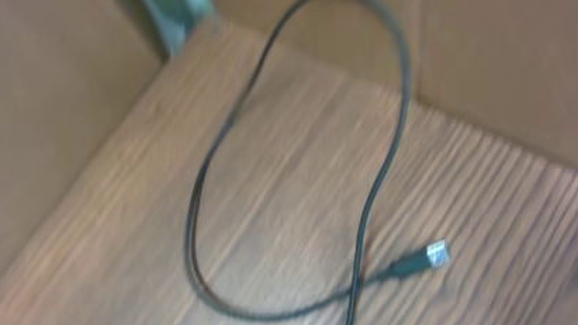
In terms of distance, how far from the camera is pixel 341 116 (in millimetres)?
376

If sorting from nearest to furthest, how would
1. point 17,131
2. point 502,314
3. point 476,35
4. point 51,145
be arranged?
point 476,35
point 502,314
point 17,131
point 51,145

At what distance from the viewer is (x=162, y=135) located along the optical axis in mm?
410

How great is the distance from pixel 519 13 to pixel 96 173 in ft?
1.147

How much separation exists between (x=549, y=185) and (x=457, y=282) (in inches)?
3.59

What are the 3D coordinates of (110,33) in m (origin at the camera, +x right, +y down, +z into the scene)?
(-0.149, -0.108, 0.379)

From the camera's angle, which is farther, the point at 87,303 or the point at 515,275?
the point at 87,303

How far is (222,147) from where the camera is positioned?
0.390 meters

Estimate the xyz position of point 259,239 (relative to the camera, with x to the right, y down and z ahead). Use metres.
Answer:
(-0.023, 0.060, 0.349)

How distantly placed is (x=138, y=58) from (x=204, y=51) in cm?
6.2

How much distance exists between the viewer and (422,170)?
34.2 centimetres

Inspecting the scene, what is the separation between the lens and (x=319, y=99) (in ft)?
1.271

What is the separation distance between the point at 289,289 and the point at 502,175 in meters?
0.171

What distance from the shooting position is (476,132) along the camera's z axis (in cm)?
34.4

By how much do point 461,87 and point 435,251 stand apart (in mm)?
111

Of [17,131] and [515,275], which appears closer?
[515,275]

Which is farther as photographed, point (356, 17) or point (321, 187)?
point (321, 187)

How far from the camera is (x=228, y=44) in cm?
43.4

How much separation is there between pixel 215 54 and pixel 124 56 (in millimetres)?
83

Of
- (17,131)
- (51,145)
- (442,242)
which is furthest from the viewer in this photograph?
(51,145)

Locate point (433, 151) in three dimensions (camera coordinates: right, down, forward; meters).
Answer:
(0.107, -0.008, 0.347)

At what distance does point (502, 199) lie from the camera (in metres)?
0.321

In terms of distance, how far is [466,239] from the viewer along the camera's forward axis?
1.035ft
